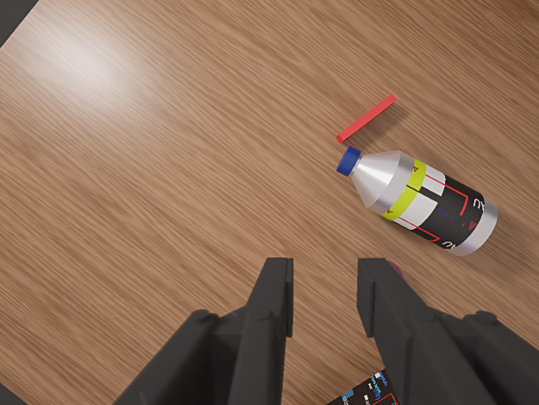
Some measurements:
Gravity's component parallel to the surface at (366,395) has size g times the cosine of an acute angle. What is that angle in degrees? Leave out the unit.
0
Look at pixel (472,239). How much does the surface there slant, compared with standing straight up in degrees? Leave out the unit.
60
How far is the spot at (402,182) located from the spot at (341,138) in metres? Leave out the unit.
0.09
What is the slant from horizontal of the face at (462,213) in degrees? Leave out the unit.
0
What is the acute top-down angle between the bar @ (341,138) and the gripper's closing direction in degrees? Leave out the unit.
37
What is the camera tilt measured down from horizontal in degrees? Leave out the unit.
86
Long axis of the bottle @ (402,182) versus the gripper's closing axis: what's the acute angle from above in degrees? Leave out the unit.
28
